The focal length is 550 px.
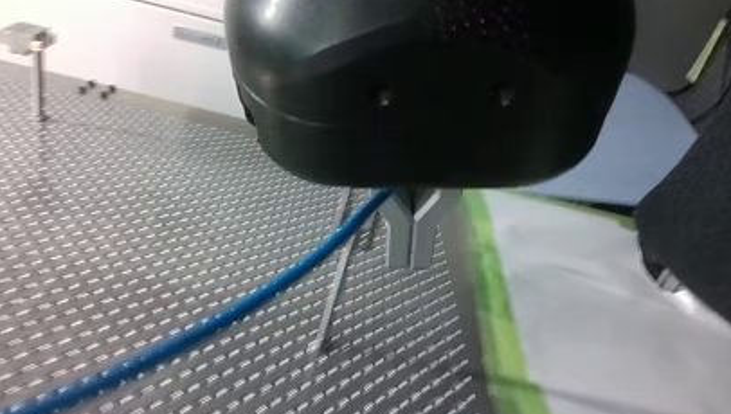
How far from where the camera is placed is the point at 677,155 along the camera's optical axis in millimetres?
1024

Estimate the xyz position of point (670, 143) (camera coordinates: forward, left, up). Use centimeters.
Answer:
(105.3, -58.5, 12.2)

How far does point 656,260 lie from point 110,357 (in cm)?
74.9

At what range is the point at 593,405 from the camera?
0.487 metres

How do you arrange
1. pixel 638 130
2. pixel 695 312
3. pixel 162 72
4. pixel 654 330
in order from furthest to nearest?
pixel 162 72
pixel 638 130
pixel 695 312
pixel 654 330

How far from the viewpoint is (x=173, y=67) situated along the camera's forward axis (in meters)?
1.262

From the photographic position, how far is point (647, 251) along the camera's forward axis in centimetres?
83.8

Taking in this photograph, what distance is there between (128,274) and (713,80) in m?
1.128

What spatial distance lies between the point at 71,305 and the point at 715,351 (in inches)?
26.65

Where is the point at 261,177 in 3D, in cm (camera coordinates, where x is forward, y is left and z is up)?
(69.8, 13.2, 3.8)

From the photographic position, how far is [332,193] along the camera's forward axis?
2.318ft

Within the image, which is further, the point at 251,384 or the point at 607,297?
the point at 607,297

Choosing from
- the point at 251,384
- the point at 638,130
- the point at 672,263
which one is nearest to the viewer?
the point at 251,384

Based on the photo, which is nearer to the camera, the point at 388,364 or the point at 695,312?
the point at 388,364

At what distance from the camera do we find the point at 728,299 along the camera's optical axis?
69.0cm

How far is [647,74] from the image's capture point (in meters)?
1.228

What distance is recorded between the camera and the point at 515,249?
2.330 ft

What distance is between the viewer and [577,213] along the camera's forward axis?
0.872m

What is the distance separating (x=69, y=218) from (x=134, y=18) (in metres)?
0.837

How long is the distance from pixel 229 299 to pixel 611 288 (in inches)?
19.12

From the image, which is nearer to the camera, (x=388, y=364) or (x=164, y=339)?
(x=164, y=339)

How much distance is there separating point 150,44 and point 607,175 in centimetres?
99.2

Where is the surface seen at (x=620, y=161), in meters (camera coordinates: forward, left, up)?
(0.997, -0.462, 0.083)
